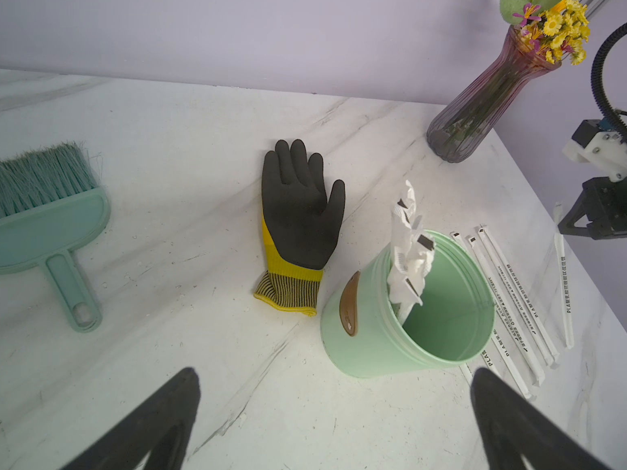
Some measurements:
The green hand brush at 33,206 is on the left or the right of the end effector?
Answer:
left
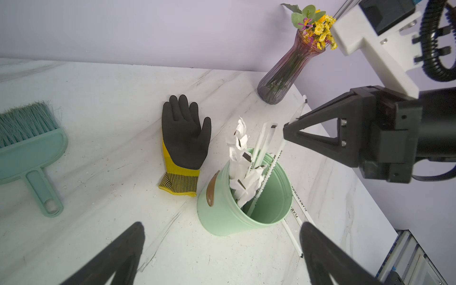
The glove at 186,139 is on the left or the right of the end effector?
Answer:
left
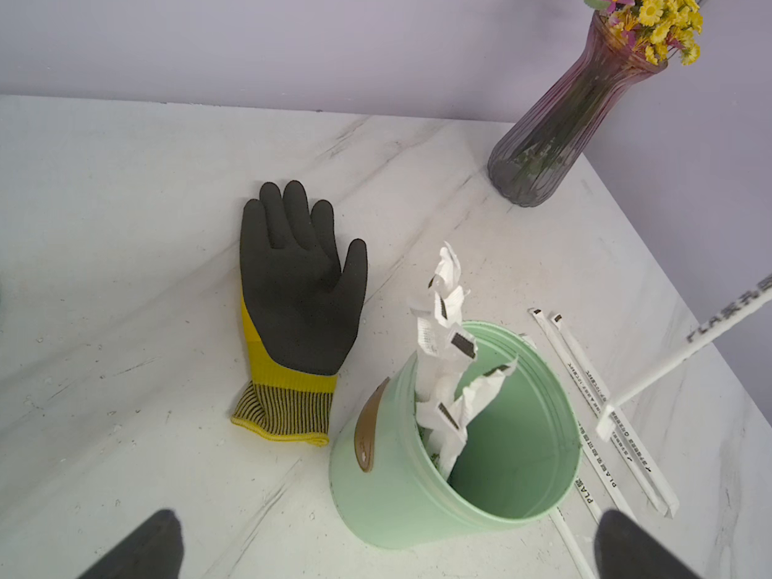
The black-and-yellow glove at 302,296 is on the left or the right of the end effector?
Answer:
left
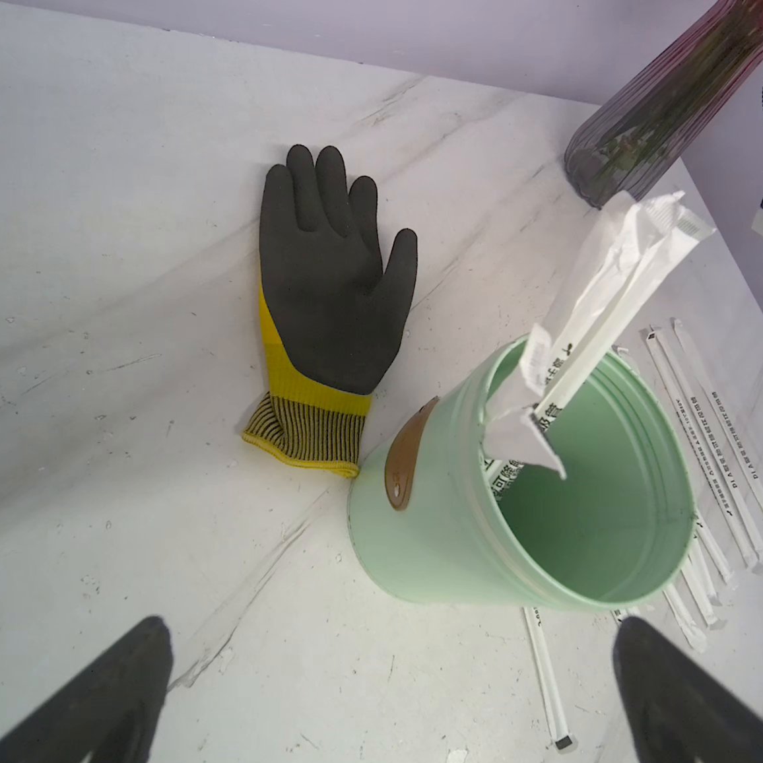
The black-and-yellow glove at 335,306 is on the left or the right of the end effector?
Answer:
left
